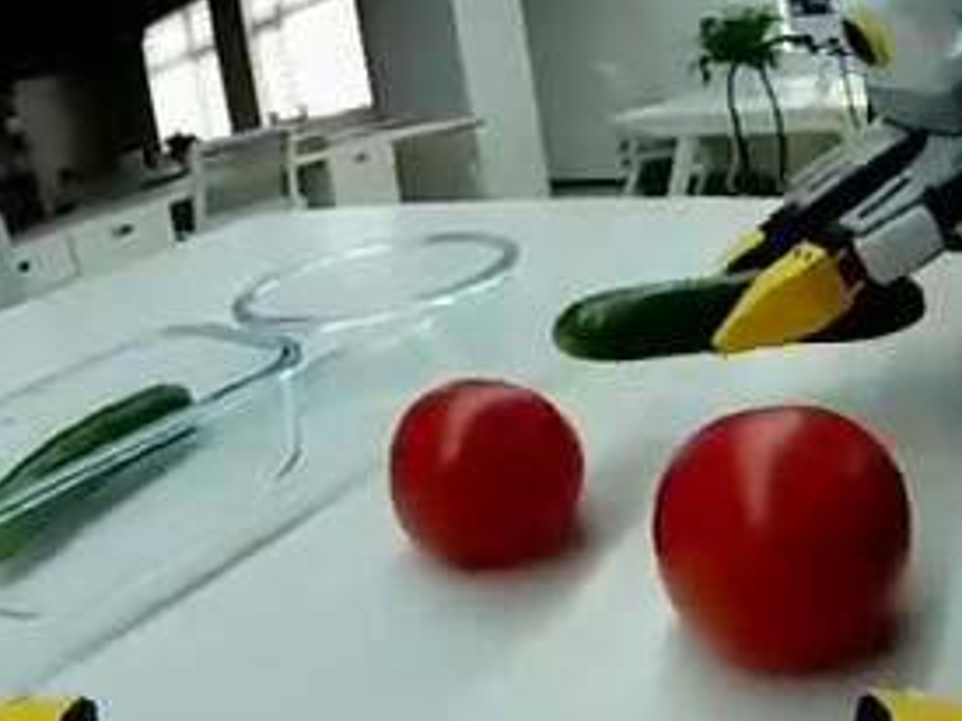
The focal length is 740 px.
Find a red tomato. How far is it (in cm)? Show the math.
Position in the image: (484, 474)
Opposite edges: (390, 474), (582, 474)
Size in pixels = 582 - 390 = 192 px
Physical size ≈ 6.5 cm
Depth = focal length × physical size / size in pixels = 740 × 6.5 / 192 = 25.1 cm
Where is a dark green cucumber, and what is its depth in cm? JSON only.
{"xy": [669, 316], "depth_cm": 29.2}
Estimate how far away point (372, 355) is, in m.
0.488
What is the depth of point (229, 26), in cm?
462.2
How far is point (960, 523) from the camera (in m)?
0.215
